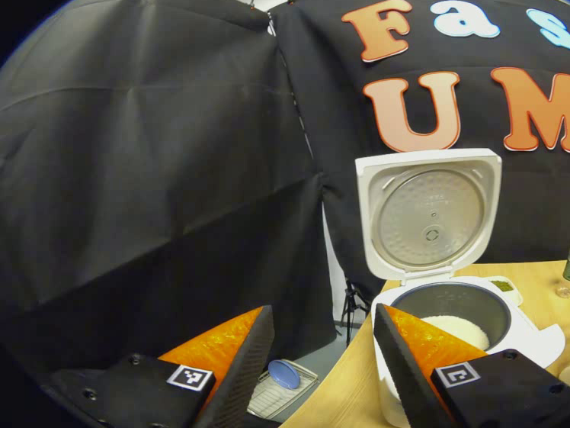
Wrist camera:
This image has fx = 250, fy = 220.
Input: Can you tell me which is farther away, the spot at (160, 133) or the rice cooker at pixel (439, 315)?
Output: The spot at (160, 133).
